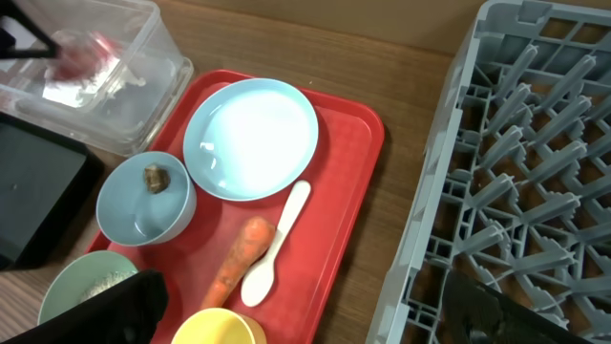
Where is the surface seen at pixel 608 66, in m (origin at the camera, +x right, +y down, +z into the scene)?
(0.358, -0.123, 0.360)

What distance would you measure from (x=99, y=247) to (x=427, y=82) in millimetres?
490

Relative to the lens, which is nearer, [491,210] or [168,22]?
[491,210]

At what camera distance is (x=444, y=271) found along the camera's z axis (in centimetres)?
32.5

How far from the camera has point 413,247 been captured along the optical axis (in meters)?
0.254

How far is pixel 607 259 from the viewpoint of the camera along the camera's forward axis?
0.302m

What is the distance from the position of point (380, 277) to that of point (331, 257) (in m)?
0.057

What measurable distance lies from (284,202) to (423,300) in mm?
189

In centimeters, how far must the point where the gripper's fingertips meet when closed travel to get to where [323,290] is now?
25.6

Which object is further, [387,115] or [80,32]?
[80,32]

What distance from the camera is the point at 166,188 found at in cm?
40.7

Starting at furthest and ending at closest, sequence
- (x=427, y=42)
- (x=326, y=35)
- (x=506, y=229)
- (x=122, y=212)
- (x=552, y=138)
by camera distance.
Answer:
(x=326, y=35) → (x=427, y=42) → (x=122, y=212) → (x=552, y=138) → (x=506, y=229)

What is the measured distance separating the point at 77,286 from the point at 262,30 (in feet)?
1.470

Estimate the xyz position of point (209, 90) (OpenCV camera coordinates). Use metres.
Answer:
(-0.143, -0.125, 0.478)

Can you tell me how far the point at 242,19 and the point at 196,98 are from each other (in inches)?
6.87

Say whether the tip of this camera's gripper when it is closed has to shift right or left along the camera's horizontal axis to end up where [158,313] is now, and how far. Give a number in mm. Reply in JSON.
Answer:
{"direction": "left", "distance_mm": 43}

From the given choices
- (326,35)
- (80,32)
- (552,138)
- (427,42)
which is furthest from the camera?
(80,32)

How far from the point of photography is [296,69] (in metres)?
0.475

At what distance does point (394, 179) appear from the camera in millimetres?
384

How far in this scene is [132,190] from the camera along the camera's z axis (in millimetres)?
407

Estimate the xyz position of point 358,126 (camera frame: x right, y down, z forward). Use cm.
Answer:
(7.5, -6.0, 41.6)

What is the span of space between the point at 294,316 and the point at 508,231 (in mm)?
249

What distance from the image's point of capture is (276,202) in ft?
1.279

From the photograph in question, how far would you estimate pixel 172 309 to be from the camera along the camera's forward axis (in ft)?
1.167

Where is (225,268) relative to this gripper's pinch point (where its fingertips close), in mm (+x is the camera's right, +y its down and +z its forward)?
(-83, 71, 241)

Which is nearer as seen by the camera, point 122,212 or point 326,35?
point 122,212

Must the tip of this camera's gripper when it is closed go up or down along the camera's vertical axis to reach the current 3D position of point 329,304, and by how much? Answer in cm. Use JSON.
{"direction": "down", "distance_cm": 11.0}
